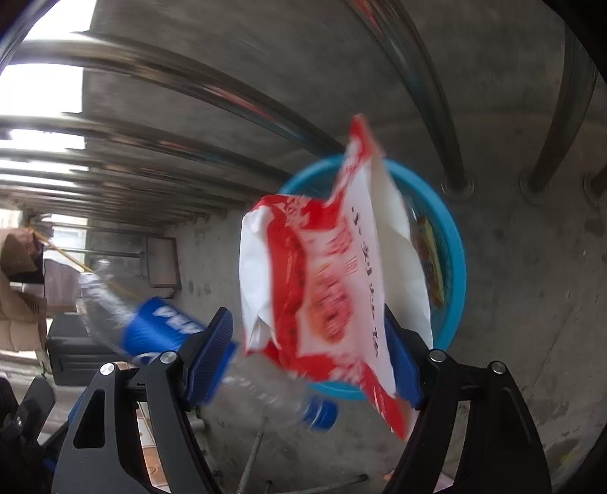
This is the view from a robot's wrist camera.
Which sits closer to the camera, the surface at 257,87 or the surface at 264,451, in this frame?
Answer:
The surface at 257,87
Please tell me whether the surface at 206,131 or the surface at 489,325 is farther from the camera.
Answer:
The surface at 206,131
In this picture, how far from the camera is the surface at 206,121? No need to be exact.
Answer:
39 cm
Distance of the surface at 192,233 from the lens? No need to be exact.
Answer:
101 cm
